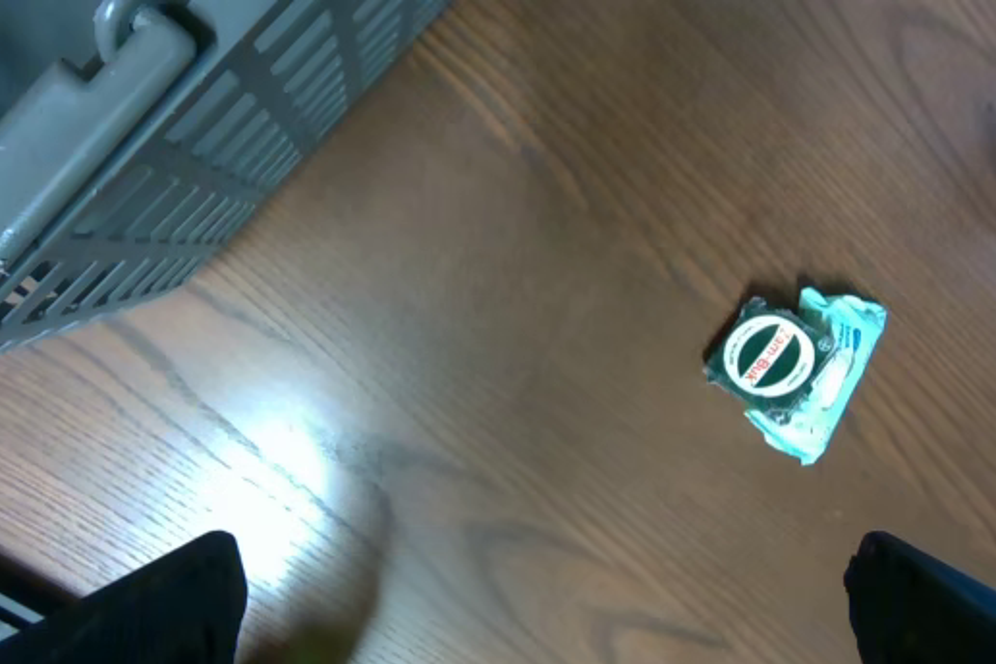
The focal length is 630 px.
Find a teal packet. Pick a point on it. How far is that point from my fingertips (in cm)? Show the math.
Where the fingertips would meet: at (534, 570), depth ~ 9.5 cm
Teal packet: at (788, 359), depth ~ 41.0 cm
Ahead = object depth - fingertip depth = 41.0 - 9.5 = 31.5 cm
Right of the fingertips ~ 16.3 cm
Down from the fingertips ~ -2.6 cm
Total distance = sqrt(ahead**2 + right**2 + down**2) = sqrt(31.5**2 + 16.3**2 + (-2.6)**2) = 35.6 cm
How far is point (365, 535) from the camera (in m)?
0.405
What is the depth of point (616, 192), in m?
0.415
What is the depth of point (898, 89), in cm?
45.0
